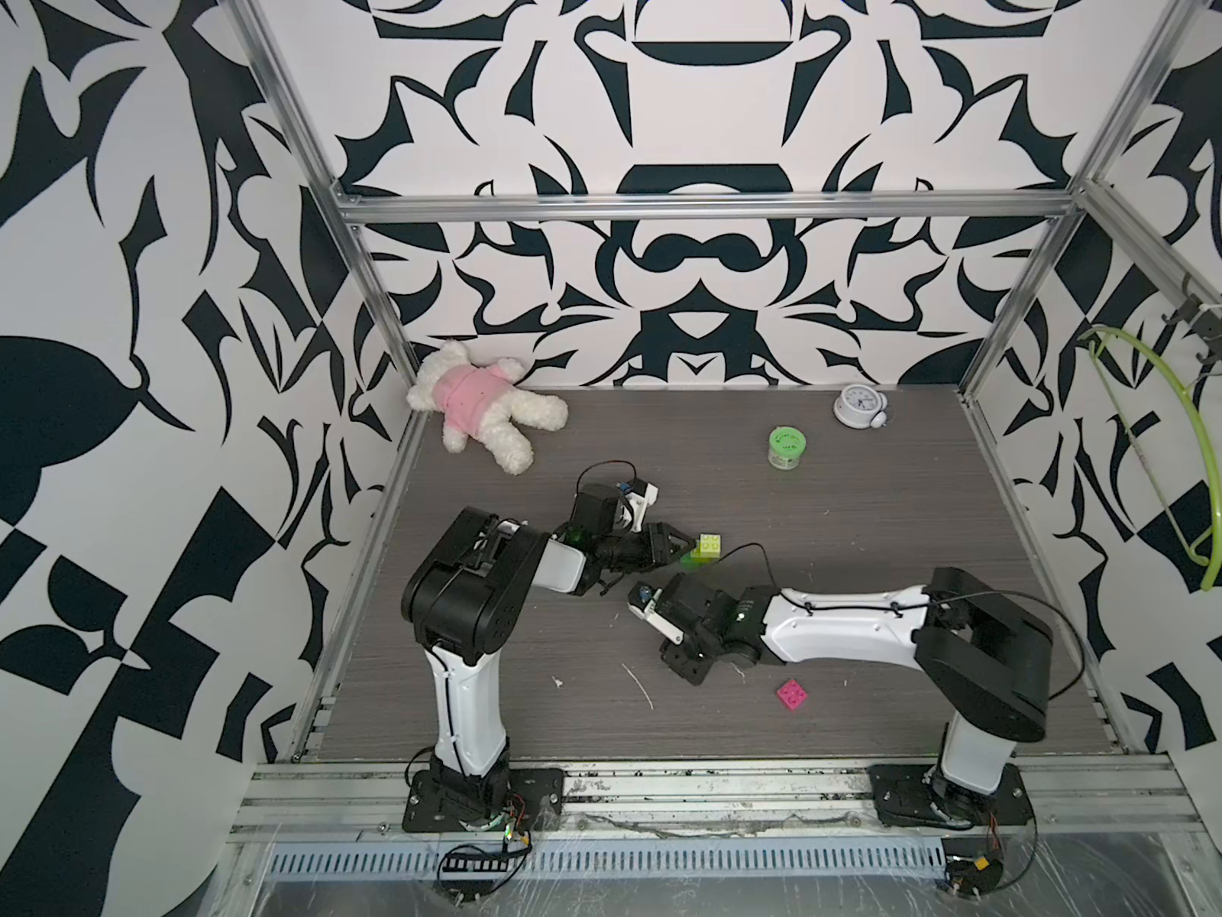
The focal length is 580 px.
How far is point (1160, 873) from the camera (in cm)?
71.4
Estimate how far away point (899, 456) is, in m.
1.132
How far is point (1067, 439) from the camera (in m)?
0.984
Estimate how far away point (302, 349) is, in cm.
88.4
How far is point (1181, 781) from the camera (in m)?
0.771
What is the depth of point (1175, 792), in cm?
77.6
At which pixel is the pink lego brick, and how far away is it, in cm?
(791, 695), 82.1 cm
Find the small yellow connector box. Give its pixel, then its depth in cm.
(969, 864), 71.4 cm
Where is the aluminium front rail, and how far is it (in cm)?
(279, 802), 76.5 cm
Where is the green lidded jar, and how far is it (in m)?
(787, 443), 1.080 m
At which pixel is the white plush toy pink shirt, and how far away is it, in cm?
(473, 400), 108.0 cm
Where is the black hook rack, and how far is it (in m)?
(1210, 323), 0.695 m
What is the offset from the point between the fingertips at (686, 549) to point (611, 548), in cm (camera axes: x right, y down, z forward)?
-11.5, -2.1, -10.9
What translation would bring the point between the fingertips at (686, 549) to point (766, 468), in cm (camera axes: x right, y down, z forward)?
15.6, -13.1, 14.2
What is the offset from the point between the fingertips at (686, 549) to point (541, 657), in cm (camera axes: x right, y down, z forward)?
-22.2, 14.7, -9.0
